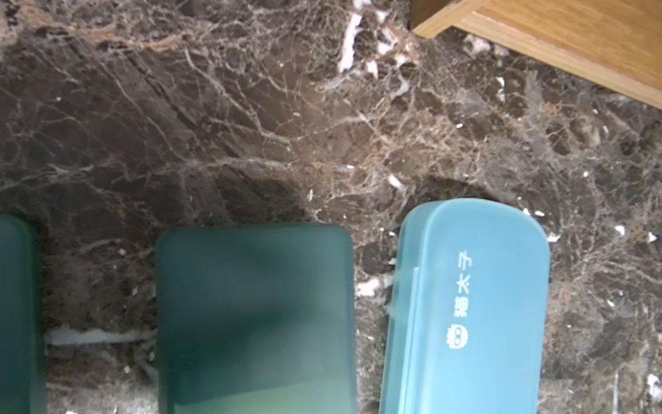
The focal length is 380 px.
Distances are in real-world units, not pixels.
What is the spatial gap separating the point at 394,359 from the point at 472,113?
11.8 centimetres

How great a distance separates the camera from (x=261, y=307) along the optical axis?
123 mm

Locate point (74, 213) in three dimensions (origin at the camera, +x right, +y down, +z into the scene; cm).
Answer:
(-8.9, 0.2, 11.9)

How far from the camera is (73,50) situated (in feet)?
0.402

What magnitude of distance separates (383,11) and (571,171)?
5.31 inches

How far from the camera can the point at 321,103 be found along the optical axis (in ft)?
0.552

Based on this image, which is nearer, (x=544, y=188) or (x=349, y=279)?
(x=349, y=279)

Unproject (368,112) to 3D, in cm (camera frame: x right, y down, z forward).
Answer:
(1.5, -3.9, 17.9)

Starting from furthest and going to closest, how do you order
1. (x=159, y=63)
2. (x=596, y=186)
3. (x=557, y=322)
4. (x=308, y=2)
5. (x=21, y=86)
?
(x=596, y=186)
(x=557, y=322)
(x=308, y=2)
(x=159, y=63)
(x=21, y=86)

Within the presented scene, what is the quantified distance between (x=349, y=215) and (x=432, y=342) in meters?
0.059

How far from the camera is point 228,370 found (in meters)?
0.117

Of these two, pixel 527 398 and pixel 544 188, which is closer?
pixel 527 398

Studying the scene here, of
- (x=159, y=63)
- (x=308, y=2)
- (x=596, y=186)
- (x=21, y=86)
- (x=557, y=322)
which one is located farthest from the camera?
(x=596, y=186)

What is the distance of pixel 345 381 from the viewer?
13.6 centimetres

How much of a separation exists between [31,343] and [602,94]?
0.299m

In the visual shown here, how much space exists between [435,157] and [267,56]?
91 mm

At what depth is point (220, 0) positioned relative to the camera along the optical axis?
14.9cm

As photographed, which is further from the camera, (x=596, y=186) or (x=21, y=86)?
(x=596, y=186)

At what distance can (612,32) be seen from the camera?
223 millimetres

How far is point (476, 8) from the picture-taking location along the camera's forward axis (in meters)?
0.174

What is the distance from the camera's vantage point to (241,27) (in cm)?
15.3

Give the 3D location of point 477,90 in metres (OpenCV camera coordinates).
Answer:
(0.069, -0.053, 0.211)

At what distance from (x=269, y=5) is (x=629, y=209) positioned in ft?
0.767
